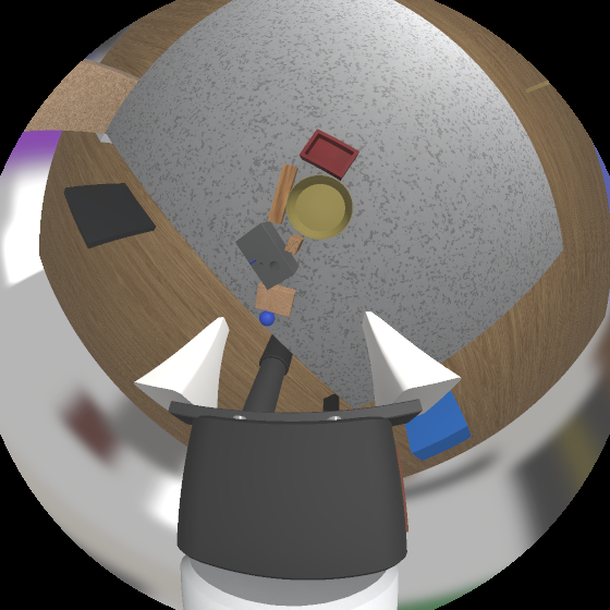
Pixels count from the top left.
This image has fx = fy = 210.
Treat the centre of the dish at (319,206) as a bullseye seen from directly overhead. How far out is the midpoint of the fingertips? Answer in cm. 7.6 centimetres.
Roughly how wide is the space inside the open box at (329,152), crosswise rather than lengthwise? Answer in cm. 5.4 centimetres.
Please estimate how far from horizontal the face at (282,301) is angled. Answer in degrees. 0°.
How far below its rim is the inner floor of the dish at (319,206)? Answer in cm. 4.2 centimetres.
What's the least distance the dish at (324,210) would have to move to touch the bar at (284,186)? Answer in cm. 1.1 centimetres.
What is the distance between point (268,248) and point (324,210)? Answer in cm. 14.2 centimetres.
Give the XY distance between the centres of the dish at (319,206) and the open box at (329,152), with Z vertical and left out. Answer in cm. 11.8 centimetres.
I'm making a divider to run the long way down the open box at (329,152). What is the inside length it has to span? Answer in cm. 8.1 centimetres.
